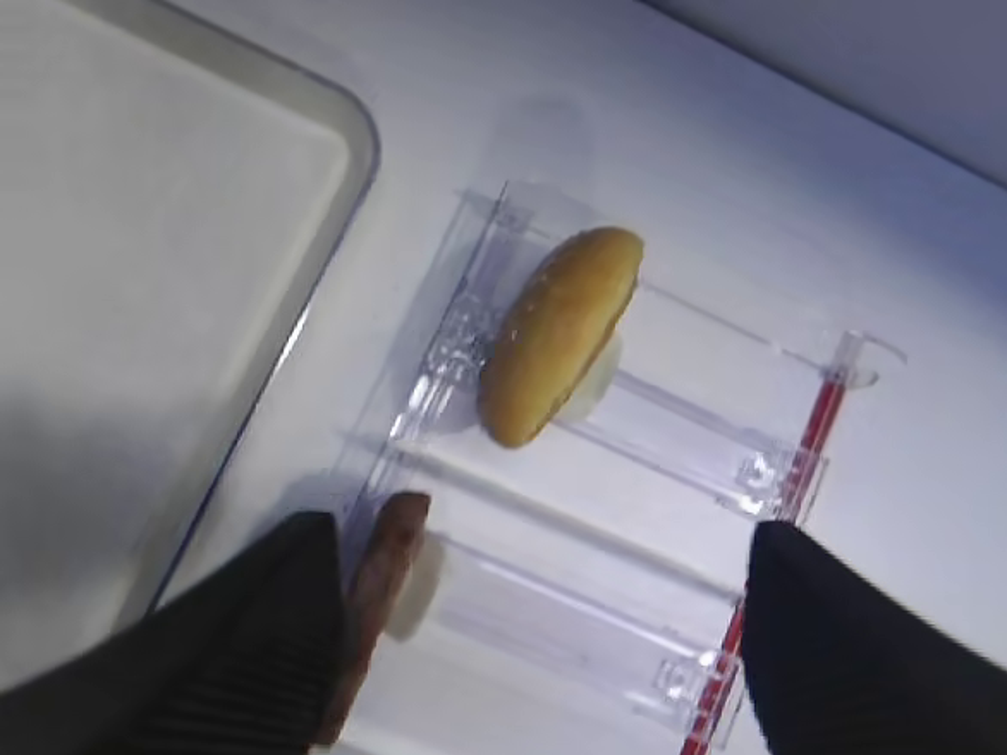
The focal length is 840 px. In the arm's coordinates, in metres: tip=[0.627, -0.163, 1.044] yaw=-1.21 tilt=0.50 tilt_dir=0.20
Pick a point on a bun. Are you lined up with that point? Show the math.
Bun: at (567, 310)
Going straight down, the gripper lands at: (498, 506)
Offset right in the image ≈ 0.019 m
Offset up in the image ≈ 0.068 m
Image right, in the arm's axes = (cos(yaw), sin(yaw)) = (cos(-1.21), sin(-1.21)) = (0.353, -0.936)
Image up, in the arm's axes = (-sin(yaw), cos(yaw)) = (0.936, 0.353)
Move = offset right · image right + offset up · image up = 0.019 · (0.353, -0.936) + 0.068 · (0.936, 0.353) = (0.070, 0.006) m
New position = tip + move = (0.627, -0.163) + (0.070, 0.006) = (0.697, -0.157) m
Distance to move = √(0.070² + 0.006²) = 0.070 m
Lined up (within 0.02 m)? 0.070 ≥ 0.02, so no
